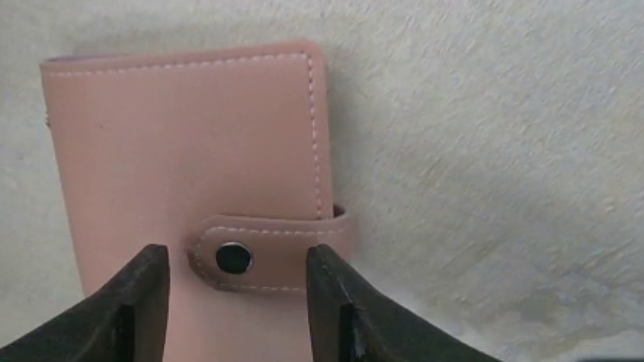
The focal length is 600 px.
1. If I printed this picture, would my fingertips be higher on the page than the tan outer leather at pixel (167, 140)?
No
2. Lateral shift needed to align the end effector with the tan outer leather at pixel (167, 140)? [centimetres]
Left 1.8 cm
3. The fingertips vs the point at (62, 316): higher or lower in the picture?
Higher
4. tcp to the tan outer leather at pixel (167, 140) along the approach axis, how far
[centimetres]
Approx. 2.6 cm
